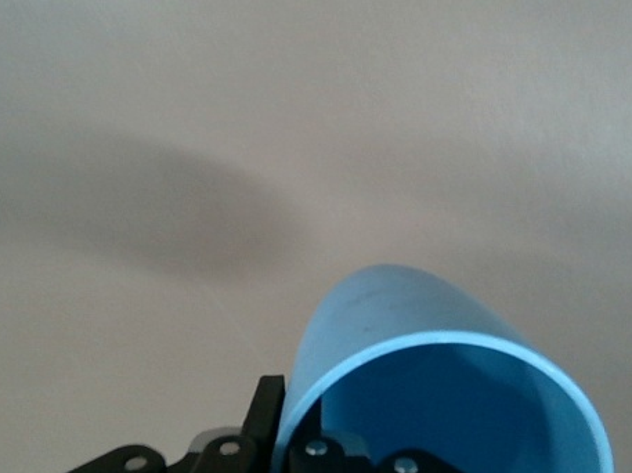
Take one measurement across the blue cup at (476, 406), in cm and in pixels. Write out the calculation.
True span ≈ 6.9 cm
Opposite edges: (283, 407), (592, 406)
Span in pixels = √((592 - 283)² + (407 - 406)²) = 309 px
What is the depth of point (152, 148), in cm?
30.2
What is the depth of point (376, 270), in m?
0.269
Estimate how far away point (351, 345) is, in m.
0.120
